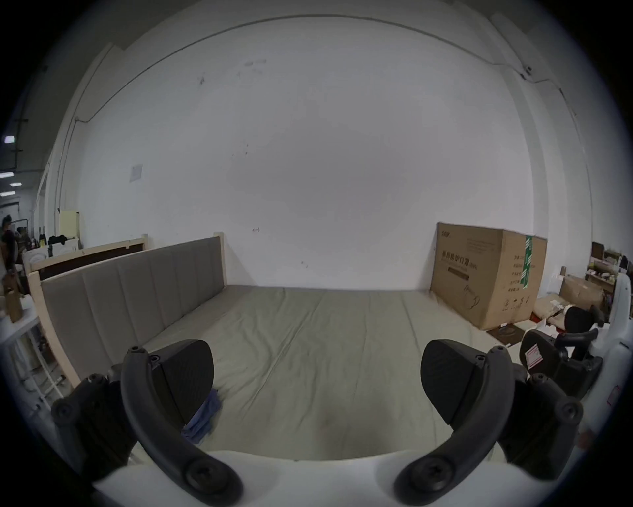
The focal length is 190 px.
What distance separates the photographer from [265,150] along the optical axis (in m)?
1.091

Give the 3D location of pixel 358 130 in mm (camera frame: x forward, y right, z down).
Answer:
(1042, 277, -815)

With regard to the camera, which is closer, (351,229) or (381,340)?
(381,340)

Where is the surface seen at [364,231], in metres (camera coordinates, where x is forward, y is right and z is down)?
(1.164, 0.306, -0.148)

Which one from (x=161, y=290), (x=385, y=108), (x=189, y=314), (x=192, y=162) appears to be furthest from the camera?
(x=192, y=162)

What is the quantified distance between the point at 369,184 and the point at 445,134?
78.1 cm

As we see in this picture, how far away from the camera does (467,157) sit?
39.58 inches

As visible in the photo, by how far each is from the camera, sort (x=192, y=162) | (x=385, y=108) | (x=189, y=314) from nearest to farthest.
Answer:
(x=189, y=314) < (x=385, y=108) < (x=192, y=162)

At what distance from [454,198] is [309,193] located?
1045mm

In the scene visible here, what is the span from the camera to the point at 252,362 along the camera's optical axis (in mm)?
528

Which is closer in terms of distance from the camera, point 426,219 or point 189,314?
point 189,314

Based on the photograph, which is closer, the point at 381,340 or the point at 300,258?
the point at 381,340

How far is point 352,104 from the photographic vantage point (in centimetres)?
100.6

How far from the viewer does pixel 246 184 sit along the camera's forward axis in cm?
113.8

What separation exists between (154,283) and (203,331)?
294 mm

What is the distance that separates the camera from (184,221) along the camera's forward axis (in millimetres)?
1196

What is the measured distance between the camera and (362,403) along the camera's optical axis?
381mm

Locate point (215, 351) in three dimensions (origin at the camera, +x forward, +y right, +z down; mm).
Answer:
(552, -364, 347)

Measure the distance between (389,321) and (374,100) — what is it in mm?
1415

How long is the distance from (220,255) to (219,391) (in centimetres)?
94.1

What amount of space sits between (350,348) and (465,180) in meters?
1.395

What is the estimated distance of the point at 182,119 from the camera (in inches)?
40.74

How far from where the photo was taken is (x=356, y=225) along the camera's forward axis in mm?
1159
